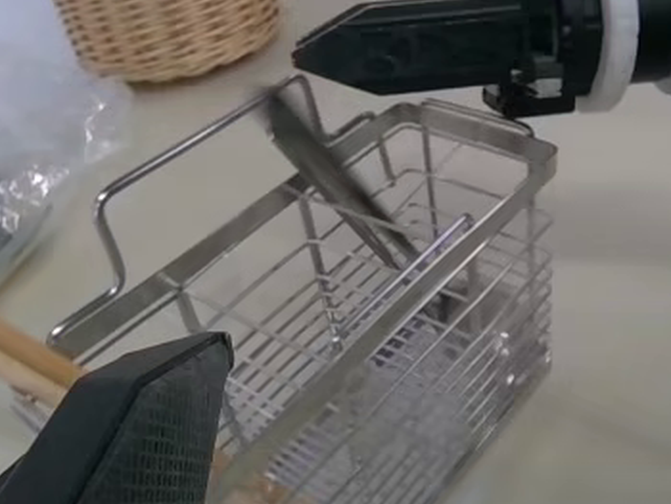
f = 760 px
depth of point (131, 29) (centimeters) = 68.7
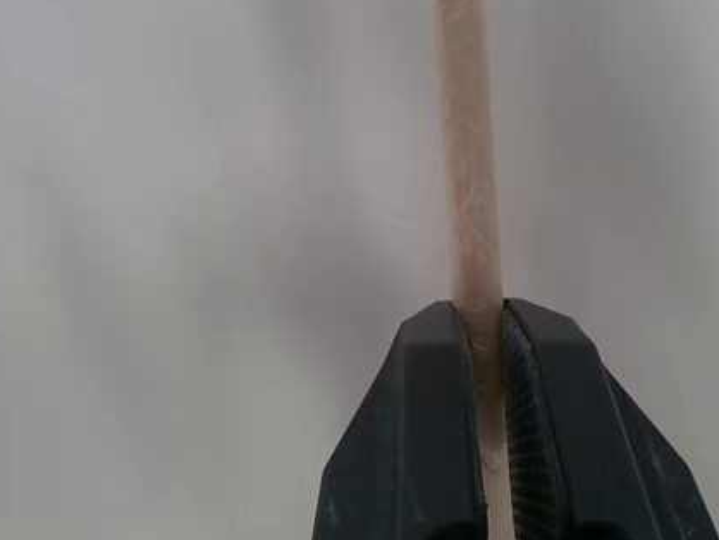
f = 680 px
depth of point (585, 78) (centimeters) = 12.7
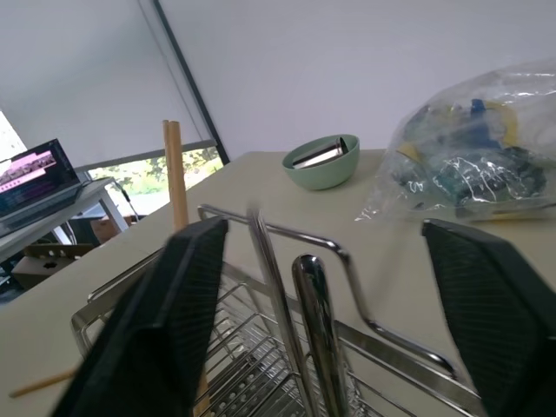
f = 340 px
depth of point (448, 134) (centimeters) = 43.3
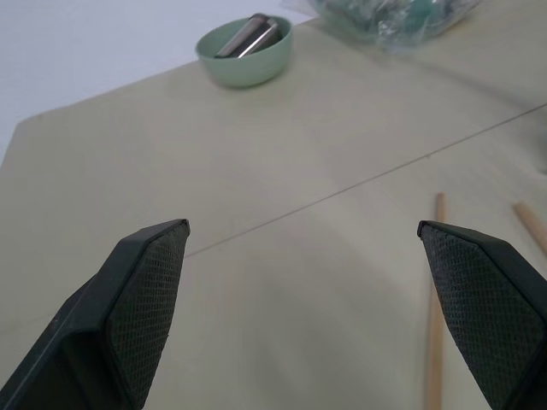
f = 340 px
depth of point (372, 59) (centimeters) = 45.8
